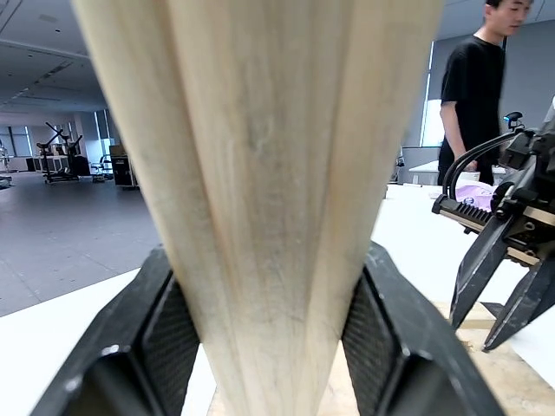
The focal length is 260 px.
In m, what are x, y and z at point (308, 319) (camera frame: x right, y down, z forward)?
(0.008, 0.025, 0.068)

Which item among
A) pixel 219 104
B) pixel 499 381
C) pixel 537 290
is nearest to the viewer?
pixel 219 104

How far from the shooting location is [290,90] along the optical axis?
0.137ft

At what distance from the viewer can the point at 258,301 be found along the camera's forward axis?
63mm

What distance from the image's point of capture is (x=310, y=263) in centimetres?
5.9

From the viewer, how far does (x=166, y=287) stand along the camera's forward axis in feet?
0.202

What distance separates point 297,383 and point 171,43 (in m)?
0.092

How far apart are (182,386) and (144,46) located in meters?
0.073

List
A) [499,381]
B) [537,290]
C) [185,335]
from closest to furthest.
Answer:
1. [185,335]
2. [537,290]
3. [499,381]

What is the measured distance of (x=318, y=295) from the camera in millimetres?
64

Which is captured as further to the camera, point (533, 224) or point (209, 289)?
point (533, 224)

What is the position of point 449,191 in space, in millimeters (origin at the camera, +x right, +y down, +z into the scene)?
(158, -28, 241)

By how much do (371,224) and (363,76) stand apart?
2.9cm

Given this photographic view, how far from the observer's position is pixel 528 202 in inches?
5.73

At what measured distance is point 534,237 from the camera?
0.497 ft

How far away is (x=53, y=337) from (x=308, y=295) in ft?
1.105

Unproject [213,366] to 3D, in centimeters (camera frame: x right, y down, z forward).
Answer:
(-1.9, 4.4, 8.0)

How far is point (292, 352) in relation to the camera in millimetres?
74

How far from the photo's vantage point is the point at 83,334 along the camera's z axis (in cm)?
5.4

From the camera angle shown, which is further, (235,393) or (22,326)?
(22,326)

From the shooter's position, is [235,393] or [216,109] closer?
[216,109]

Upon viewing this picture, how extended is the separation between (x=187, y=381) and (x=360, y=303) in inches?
1.94

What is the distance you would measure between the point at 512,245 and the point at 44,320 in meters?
0.444
